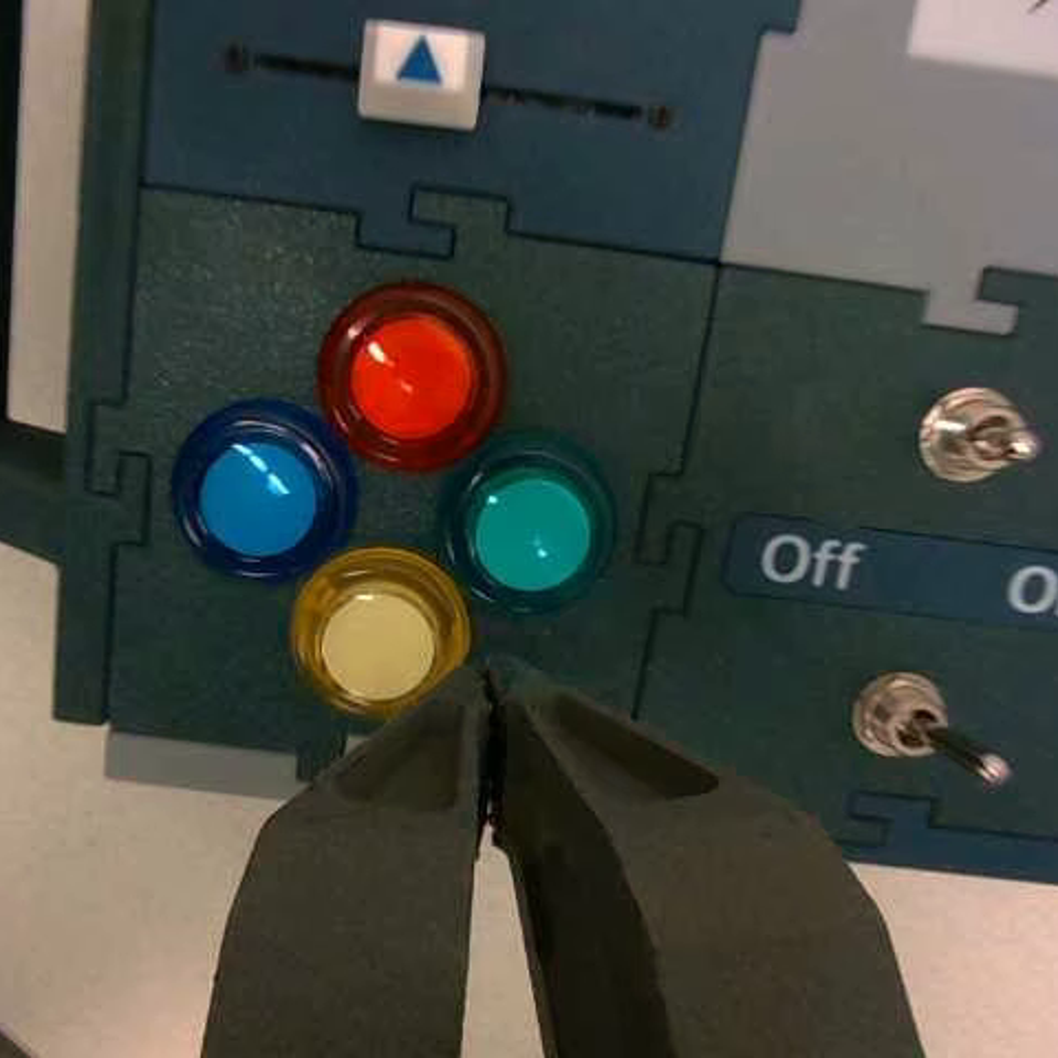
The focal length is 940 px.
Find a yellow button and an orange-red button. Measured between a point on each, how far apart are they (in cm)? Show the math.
Yellow button: pixel (380, 631), depth ~ 16.4 cm
Orange-red button: pixel (413, 375), depth ~ 15.4 cm
Difference across the image ~ 4.3 cm
Depth difference = 16.4 - 15.4 = 1.0 cm
Straight-line distance = sqrt(difference across the image**2 + depth difference**2) = sqrt(4.3**2 + 1.0**2) = 4.4 cm
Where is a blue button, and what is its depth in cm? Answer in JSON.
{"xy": [265, 492], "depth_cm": 15.8}
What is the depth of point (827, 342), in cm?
16.1
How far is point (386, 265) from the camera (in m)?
0.16
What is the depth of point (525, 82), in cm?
15.2
